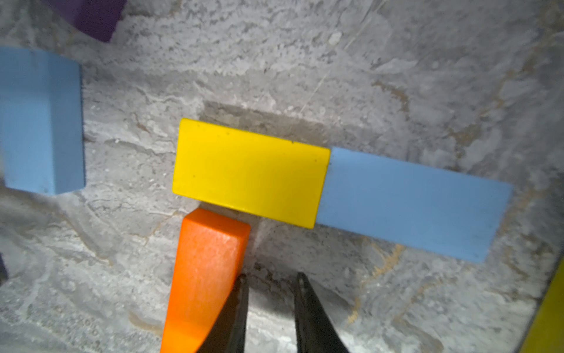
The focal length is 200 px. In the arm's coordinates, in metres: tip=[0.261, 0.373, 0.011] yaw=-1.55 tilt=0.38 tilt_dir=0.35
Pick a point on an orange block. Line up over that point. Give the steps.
Orange block: at (204, 274)
Going straight down, the gripper lands at: (276, 284)
Offset right in the picture ≈ -0.029 m
Offset up in the picture ≈ 0.012 m
Picture right, in the arm's axes = (cos(yaw), sin(yaw)) = (cos(-1.55), sin(-1.55)) = (0.021, -1.000)
Picture up, in the arm's axes = (-sin(yaw), cos(yaw)) = (1.000, 0.021)
Move = offset right × picture right + offset up × picture up = -0.029 × (0.021, -1.000) + 0.012 × (1.000, 0.021) = (0.011, 0.029) m
New position = tip + move = (0.261, 0.373) + (0.011, 0.029) = (0.272, 0.402) m
Length of the move = √(0.011² + 0.029²) = 0.031 m
Lined up before the move (within 0.02 m)? 0.031 ≥ 0.02, so no
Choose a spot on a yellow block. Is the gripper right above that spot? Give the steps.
Yellow block: at (250, 173)
Going straight down, the gripper lands at: (276, 284)
Offset right in the picture ≈ -0.008 m
Offset up in the picture ≈ 0.052 m
Picture right, in the arm's axes = (cos(yaw), sin(yaw)) = (cos(-1.55), sin(-1.55)) = (0.021, -1.000)
Picture up, in the arm's axes = (-sin(yaw), cos(yaw)) = (1.000, 0.021)
Move = offset right × picture right + offset up × picture up = -0.008 × (0.021, -1.000) + 0.052 × (1.000, 0.021) = (0.052, 0.009) m
New position = tip + move = (0.261, 0.373) + (0.052, 0.009) = (0.313, 0.382) m
Length of the move = √(0.052² + 0.009²) = 0.053 m
Lined up (within 0.02 m)? 0.053 ≥ 0.02, so no
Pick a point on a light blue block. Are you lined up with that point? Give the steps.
Light blue block: at (409, 204)
Going straight down, the gripper lands at: (276, 284)
Offset right in the picture ≈ 0.049 m
Offset up in the picture ≈ 0.044 m
Picture right, in the arm's axes = (cos(yaw), sin(yaw)) = (cos(-1.55), sin(-1.55)) = (0.021, -1.000)
Picture up, in the arm's axes = (-sin(yaw), cos(yaw)) = (1.000, 0.021)
Move = offset right × picture right + offset up × picture up = 0.049 × (0.021, -1.000) + 0.044 × (1.000, 0.021) = (0.045, -0.048) m
New position = tip + move = (0.261, 0.373) + (0.045, -0.048) = (0.306, 0.325) m
Length of the move = √(0.045² + (-0.048)²) = 0.066 m
Lined up (within 0.02 m)? 0.066 ≥ 0.02, so no
